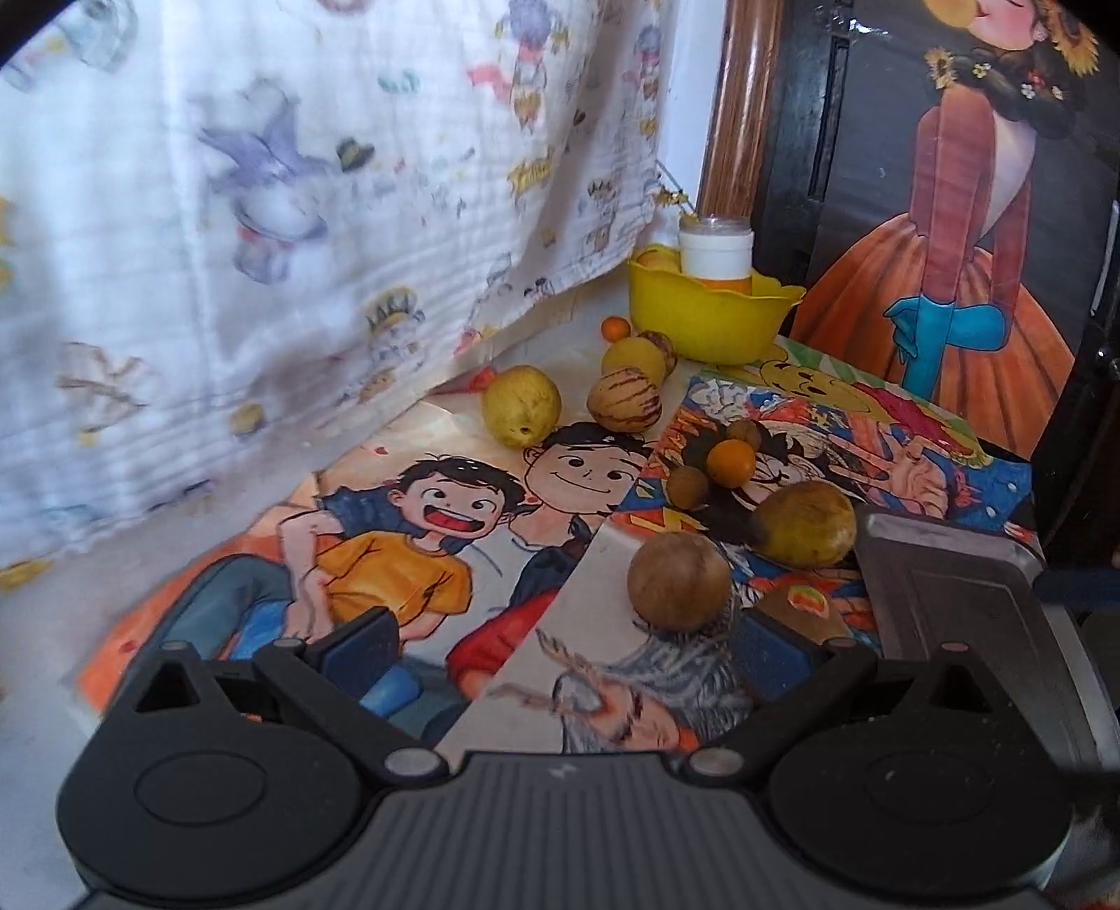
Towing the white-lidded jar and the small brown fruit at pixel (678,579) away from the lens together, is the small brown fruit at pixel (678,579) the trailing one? yes
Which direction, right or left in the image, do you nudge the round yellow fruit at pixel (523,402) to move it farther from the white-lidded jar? left
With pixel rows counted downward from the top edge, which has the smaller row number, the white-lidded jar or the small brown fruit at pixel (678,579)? the white-lidded jar
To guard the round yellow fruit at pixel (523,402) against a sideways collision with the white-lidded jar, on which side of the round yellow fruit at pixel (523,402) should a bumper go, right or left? right
